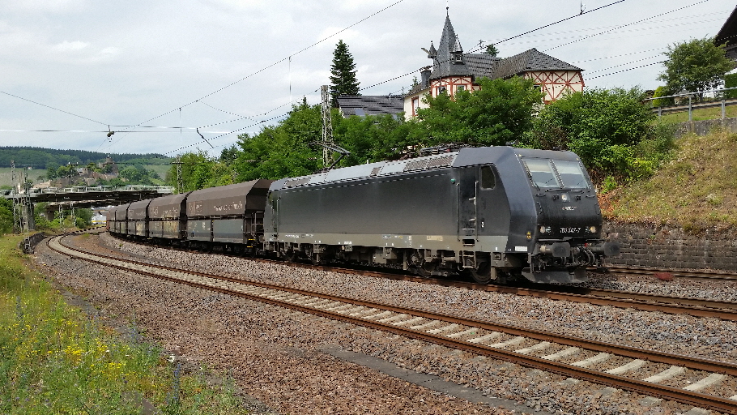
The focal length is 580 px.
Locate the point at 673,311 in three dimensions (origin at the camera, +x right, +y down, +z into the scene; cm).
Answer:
(554, 189, 1057)

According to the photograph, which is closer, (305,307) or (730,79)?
(305,307)

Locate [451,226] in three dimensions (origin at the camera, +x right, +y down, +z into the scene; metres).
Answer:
(2.15, 0.49, 14.98)

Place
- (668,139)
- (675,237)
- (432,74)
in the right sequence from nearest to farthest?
(675,237) < (668,139) < (432,74)

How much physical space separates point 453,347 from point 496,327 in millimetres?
1116

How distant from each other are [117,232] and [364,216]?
46054 millimetres

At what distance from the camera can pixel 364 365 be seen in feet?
27.7

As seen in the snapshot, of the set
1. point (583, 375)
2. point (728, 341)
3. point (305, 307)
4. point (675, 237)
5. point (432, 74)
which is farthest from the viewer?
point (432, 74)

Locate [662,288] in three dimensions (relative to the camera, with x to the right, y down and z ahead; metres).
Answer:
(7.01, 1.94, 13.89)

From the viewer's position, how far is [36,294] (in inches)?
585

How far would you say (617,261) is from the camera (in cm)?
2070

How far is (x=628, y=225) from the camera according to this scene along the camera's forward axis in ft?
67.9

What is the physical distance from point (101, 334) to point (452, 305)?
693 cm

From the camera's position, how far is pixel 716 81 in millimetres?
35213

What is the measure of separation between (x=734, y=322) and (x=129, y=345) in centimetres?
985

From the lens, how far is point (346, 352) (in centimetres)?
929

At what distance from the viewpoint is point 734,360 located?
7.80 meters

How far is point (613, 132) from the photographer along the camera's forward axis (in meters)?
25.2

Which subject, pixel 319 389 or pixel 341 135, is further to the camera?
pixel 341 135

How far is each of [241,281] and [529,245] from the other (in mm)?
8851

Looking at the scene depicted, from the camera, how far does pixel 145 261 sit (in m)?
28.5

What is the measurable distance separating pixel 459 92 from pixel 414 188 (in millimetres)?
17856

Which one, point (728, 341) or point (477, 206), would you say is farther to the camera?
point (477, 206)
